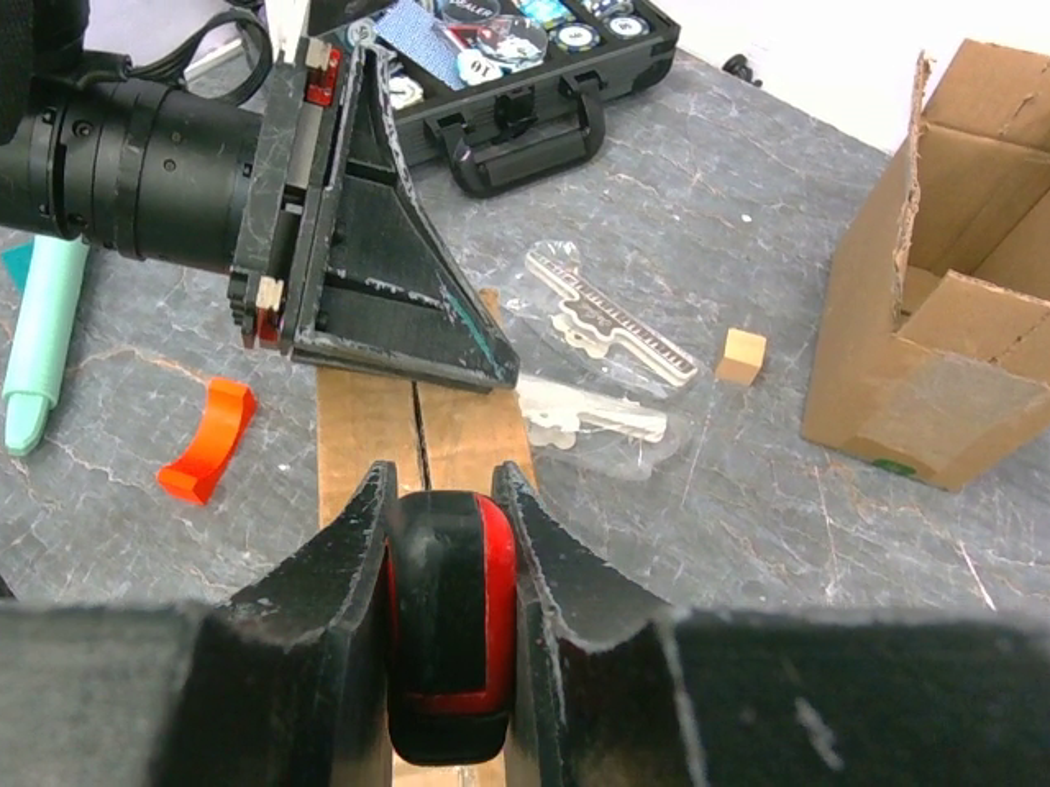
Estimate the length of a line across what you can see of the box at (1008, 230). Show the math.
True size ≈ 24.6 cm
Opposite edges: (961, 486), (1041, 54)
Size in the image = sqrt((1041 - 961)^2 + (486 - 54)^2) = 439 px
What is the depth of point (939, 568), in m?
0.410
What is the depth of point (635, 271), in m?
0.527
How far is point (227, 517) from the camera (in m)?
0.429
